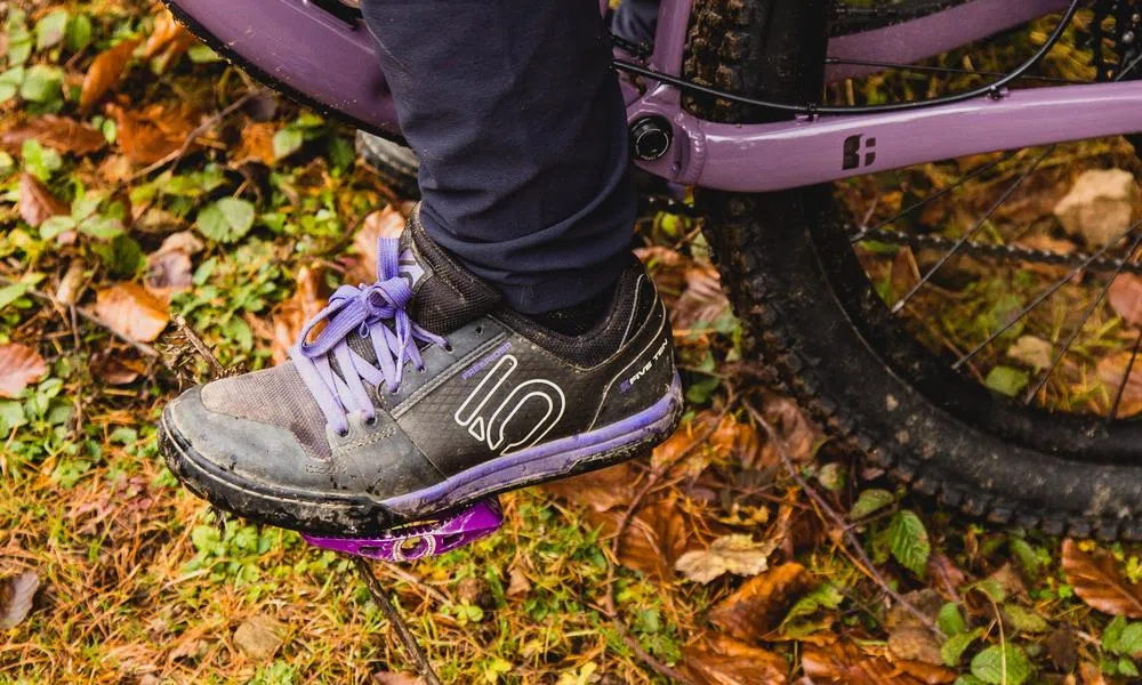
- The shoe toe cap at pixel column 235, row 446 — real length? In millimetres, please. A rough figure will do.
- Roughly 90 millimeters.
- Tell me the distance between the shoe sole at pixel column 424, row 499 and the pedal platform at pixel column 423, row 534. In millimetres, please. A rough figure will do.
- Roughly 25 millimeters.
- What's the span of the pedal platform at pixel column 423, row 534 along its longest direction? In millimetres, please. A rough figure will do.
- Roughly 107 millimeters.
